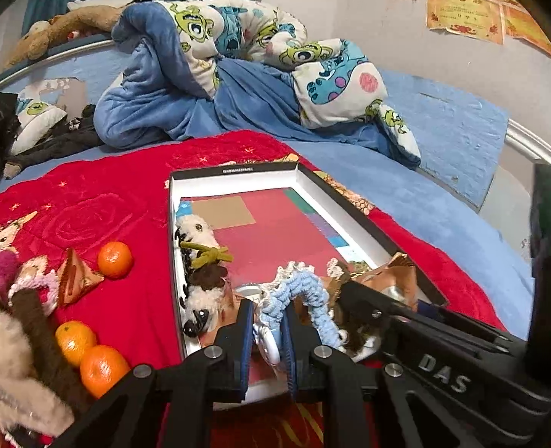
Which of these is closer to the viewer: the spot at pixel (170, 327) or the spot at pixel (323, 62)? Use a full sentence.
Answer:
Measured from the camera, the closer of the spot at pixel (170, 327) and the spot at pixel (323, 62) is the spot at pixel (170, 327).
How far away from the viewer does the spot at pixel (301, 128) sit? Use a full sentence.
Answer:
In this image, the depth of the spot at pixel (301, 128) is roughly 78.3cm.
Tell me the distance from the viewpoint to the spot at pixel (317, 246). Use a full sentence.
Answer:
From the lens, the spot at pixel (317, 246) is about 25.2cm away.
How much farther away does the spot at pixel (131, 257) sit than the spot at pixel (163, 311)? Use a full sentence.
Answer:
The distance from the camera to the spot at pixel (131, 257) exceeds that to the spot at pixel (163, 311) by 3.6cm.
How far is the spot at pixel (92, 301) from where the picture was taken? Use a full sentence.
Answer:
Along the camera's viewing axis, the spot at pixel (92, 301) is 16.2cm out.
